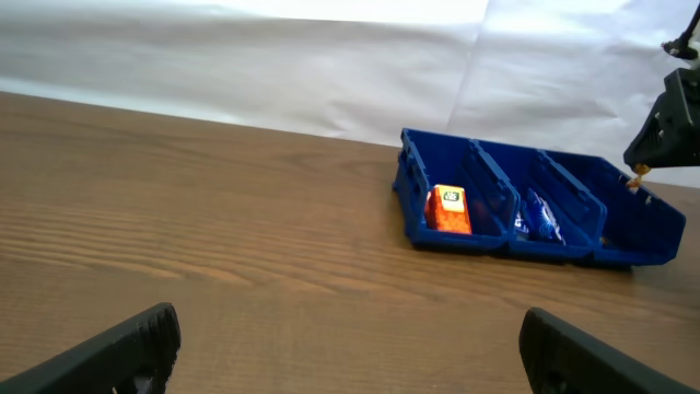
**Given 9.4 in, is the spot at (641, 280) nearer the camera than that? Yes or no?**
No

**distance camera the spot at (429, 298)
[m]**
It's roughly 0.335 m from the lens.

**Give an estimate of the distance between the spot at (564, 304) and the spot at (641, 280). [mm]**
Best guess: 135 mm.

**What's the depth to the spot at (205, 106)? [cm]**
It's 58.8 cm away.

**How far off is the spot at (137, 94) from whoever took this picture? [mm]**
Estimated at 582 mm.

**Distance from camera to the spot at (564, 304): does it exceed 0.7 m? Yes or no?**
No

